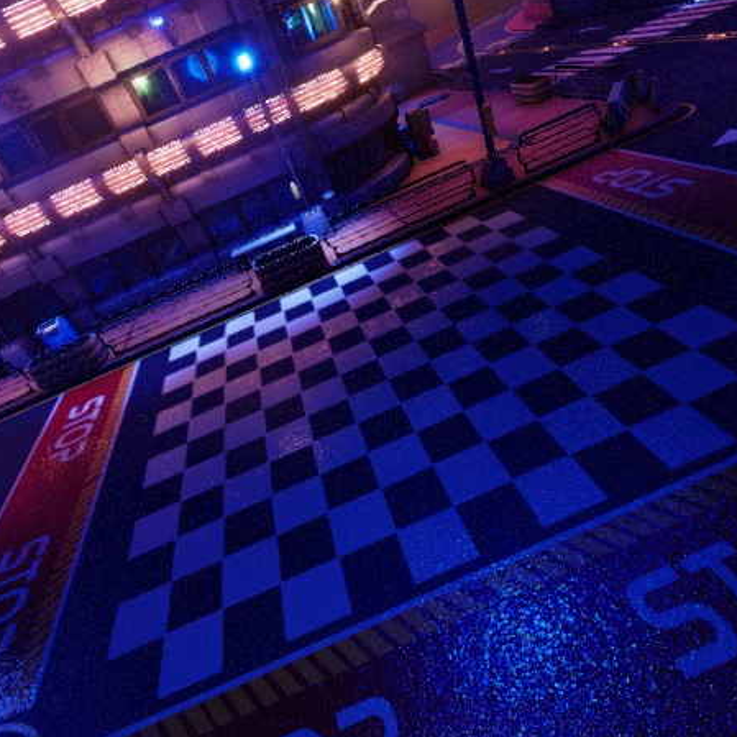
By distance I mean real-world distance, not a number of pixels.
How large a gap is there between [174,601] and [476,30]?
227 ft

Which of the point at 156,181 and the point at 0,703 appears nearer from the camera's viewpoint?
the point at 0,703

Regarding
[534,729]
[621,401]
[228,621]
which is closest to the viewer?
[534,729]

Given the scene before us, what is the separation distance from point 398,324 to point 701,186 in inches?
314

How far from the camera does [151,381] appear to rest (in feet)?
47.9

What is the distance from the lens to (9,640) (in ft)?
28.1

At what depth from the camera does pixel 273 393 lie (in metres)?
11.9

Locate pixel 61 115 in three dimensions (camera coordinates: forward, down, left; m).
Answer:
(16.63, -8.21, 9.96)

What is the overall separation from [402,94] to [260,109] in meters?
23.0

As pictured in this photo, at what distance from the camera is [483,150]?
67.4ft

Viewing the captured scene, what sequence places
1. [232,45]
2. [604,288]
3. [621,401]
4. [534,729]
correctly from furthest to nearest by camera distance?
[232,45]
[604,288]
[621,401]
[534,729]

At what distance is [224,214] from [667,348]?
15.9 m

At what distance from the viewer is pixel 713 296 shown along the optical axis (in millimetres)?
9357

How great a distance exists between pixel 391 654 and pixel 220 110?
17.0 m

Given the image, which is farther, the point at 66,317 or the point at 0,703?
the point at 66,317

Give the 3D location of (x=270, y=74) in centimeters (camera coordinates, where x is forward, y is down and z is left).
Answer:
(1687, -961, 323)

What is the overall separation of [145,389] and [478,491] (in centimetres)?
1025

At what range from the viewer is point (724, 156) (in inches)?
529

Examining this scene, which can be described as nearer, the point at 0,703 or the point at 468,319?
the point at 0,703

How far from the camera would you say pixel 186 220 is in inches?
728

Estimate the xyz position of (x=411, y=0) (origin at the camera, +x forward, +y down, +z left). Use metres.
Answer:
(62.07, -44.13, -5.04)

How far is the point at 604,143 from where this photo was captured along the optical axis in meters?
16.5

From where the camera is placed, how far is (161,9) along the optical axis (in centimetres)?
1551
